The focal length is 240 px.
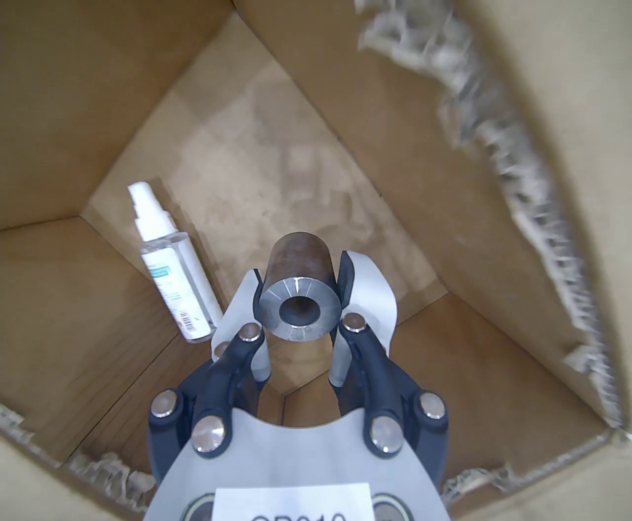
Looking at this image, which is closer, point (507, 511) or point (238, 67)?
point (507, 511)

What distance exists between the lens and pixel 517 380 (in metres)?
0.13

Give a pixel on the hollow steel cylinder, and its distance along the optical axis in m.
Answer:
(300, 291), 0.103 m

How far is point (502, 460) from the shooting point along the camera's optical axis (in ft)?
0.36

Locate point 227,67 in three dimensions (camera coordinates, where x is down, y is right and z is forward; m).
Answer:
(-0.151, -0.060, 0.176)

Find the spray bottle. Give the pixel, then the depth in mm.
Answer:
(171,267), 190 mm

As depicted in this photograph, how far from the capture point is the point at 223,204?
0.21 meters

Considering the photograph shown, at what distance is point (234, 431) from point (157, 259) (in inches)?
6.41

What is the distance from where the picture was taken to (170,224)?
0.19m

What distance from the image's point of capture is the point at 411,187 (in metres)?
0.13

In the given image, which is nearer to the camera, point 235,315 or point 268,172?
point 235,315

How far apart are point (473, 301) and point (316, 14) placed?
0.20 metres

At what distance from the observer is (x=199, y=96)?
0.18 metres

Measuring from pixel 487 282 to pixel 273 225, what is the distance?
16.2cm

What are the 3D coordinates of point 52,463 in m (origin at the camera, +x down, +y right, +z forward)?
(0.101, -0.128, 0.110)

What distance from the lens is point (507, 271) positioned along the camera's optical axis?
0.10 metres

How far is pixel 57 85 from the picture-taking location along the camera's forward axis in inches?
4.38

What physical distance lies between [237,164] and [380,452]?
0.674 feet

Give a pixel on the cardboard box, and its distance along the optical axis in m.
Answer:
(444,147), 0.077 m

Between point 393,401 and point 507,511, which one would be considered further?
point 507,511
